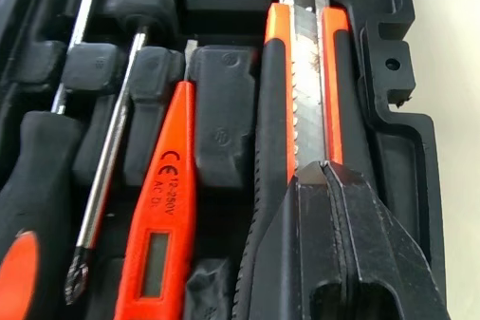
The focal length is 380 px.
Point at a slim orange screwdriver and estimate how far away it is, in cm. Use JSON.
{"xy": [156, 254], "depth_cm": 10.2}
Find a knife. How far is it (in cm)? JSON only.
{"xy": [299, 107], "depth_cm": 11.4}
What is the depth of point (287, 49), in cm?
12.2
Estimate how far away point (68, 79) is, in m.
0.121
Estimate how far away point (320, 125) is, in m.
0.112
